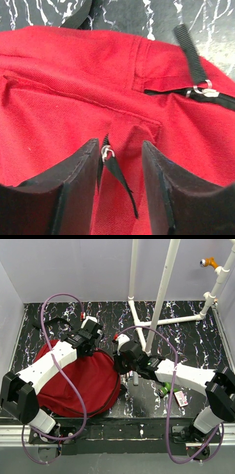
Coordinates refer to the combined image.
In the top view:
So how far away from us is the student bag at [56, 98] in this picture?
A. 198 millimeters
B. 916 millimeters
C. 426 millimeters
A
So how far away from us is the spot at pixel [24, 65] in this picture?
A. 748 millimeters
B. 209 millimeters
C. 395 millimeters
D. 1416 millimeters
B
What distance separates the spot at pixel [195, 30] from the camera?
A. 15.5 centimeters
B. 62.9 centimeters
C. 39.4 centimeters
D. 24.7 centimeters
D
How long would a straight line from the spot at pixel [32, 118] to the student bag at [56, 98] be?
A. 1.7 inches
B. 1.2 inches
B
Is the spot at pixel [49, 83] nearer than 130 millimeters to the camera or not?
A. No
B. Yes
A
